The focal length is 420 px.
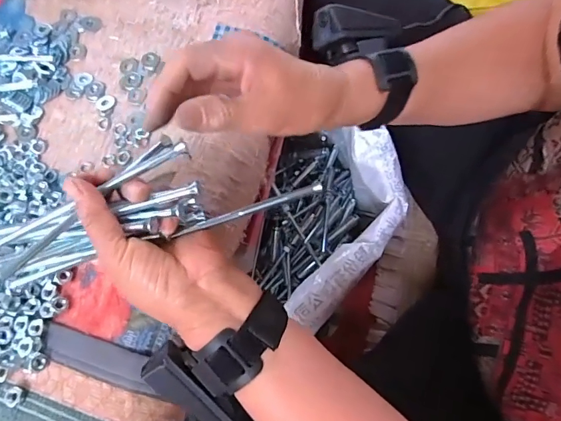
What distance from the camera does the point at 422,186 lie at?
55.2 centimetres

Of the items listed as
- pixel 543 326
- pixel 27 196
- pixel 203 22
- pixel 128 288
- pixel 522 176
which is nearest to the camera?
pixel 128 288

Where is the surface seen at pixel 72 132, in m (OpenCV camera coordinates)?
(-0.203, -0.076, 0.398)

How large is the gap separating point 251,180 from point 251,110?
13.0cm

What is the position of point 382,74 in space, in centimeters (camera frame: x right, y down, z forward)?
(7.2, -9.8, 30.9)

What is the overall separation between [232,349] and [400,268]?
13.34 inches

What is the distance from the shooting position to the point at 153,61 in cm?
41.6

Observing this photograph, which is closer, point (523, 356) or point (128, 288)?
point (128, 288)

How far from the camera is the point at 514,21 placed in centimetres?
34.0

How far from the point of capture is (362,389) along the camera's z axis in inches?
11.64

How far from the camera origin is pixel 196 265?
10.84 inches

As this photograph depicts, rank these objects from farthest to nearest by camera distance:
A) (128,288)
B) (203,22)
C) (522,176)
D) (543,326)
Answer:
(203,22)
(522,176)
(543,326)
(128,288)

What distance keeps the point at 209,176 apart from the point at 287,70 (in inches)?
5.06

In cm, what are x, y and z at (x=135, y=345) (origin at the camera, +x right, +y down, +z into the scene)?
(-11.4, 10.6, 32.5)

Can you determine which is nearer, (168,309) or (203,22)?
(168,309)

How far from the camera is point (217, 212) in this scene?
0.370m

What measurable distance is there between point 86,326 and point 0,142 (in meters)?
0.206

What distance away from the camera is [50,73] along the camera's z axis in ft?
1.359

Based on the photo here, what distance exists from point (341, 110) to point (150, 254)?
16.6 cm

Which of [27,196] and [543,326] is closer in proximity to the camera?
[543,326]

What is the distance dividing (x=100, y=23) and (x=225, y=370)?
1.227 ft

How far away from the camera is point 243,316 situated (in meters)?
0.273

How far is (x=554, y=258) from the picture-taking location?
0.304 metres
